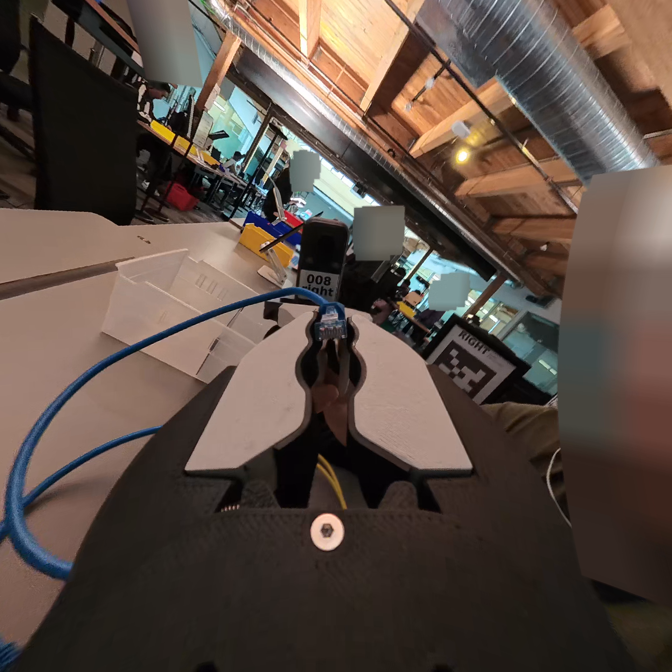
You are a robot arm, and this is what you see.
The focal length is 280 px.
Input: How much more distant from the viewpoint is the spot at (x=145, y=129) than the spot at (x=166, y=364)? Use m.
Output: 2.89 m
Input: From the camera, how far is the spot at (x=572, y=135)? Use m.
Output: 2.15 m
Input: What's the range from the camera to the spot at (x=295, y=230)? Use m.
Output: 1.05 m
